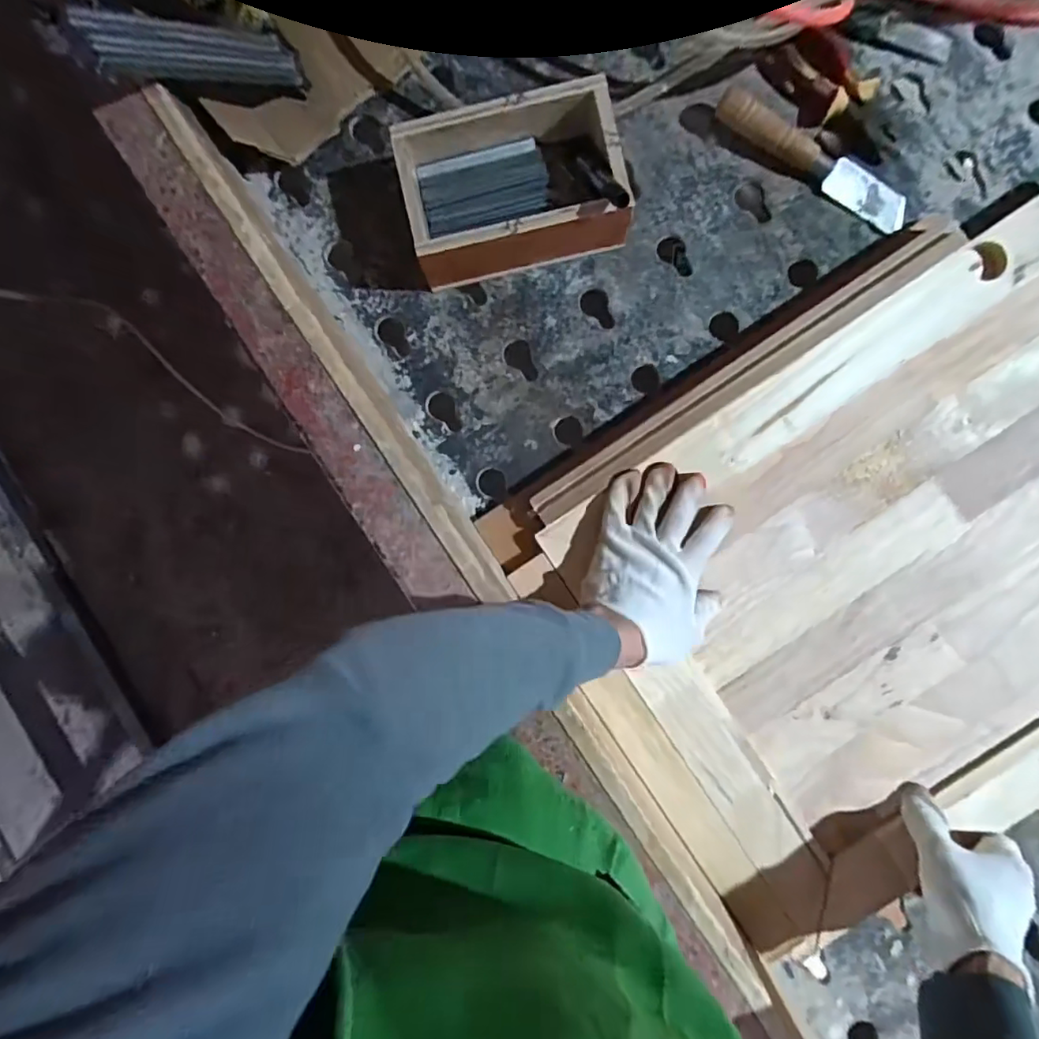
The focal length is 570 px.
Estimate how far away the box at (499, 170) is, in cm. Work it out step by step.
Edge pixels: (405, 212), (625, 159)
Physical size: about 20.2 cm
Apparent size = sqrt((625 - 405)^2 + (212 - 159)^2) = 226 px
Depth = focal length * physical size / apparent size = 570 * 20.2 / 226 = 50.9 cm
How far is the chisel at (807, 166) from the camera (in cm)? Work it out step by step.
Edge pixels: (720, 98), (903, 225)
Physical size: about 20.1 cm
Apparent size = sqrt((903 - 720)^2 + (225 - 98)^2) = 223 px
Depth = focal length * physical size / apparent size = 570 * 20.1 / 223 = 51.4 cm
